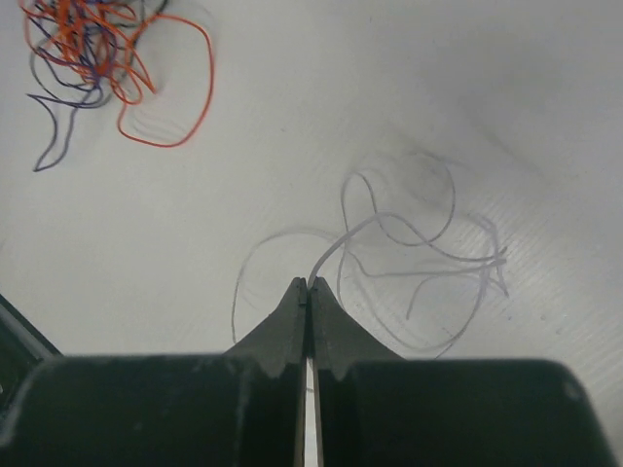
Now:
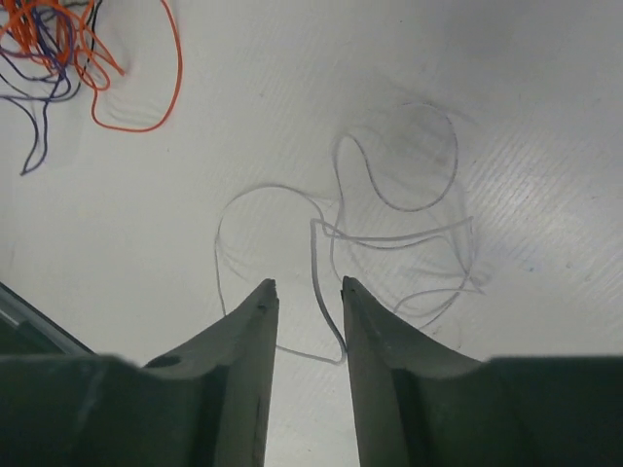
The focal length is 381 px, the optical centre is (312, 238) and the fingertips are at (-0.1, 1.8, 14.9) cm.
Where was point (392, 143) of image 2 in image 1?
[397, 185]
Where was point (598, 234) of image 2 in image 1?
[570, 292]
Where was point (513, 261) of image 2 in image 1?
[494, 308]
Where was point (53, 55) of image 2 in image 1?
[91, 67]
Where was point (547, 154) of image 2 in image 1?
[532, 215]
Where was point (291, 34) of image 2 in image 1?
[318, 81]
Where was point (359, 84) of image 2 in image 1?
[372, 131]
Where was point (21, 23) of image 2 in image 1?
[69, 35]
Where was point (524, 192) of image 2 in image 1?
[508, 247]
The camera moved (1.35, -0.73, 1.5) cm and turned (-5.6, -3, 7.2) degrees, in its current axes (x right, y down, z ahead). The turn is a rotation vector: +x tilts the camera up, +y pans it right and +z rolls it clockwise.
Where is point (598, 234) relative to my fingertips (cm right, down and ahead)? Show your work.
In image 1: (570, 292)
Lens distortion: small
With the camera's turn undone = (570, 292) rotated by (5.6, 3, -7.2) degrees = (601, 221)
Disparity in y = 221 - 234 = -13 px
Pixels from centre = 221 - 238 = -17 px
Depth = (focal length · move down - pixels from centre · move ahead) / disparity = (381 · (-0.73) - (-17) · 1.5) / (-13) = (-278.13 - (-25.5)) / (-13) = -252.63 / (-13) = 19.4 cm
Right of the camera = (x - centre x) · depth / focal length = (598 - 312) · 19.4 / 381 = 14.6 cm
Down from the camera = (y - centre y) · depth / focal length = (234 - 238) · 19.4 / 381 = -0.2 cm
From the fingertips = (right, down, depth) - fingertips = (14.6, -0.2, 19.4) - (-0.1, 1.8, 14.9) = (14.7, -2.0, 4.5) cm
Is that point where the fingertips would close? no
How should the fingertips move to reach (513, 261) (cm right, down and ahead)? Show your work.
In image 1: (494, 308)
Lens distortion: small
With the camera's turn undone = (494, 308) rotated by (5.6, 3, -7.2) degrees = (522, 247)
Disparity in y = 247 - 261 = -14 px
Pixels from centre = 247 - 238 = 9 px
Depth = (focal length · move down - pixels from centre · move ahead) / disparity = (381 · (-0.73) - 9 · 1.5) / (-14) = (-278.13 - 13.5) / (-14) = -291.63 / (-14) = 20.8 cm
Right of the camera = (x - centre x) · depth / focal length = (513 - 312) · 20.8 / 381 = 11.0 cm
Down from the camera = (y - centre y) · depth / focal length = (261 - 238) · 20.8 / 381 = 1.3 cm
From the fingertips = (right, down, depth) - fingertips = (11.0, 1.3, 20.8) - (-0.1, 1.8, 14.9) = (11.1, -0.5, 5.9) cm
Is that point where the fingertips would close? no
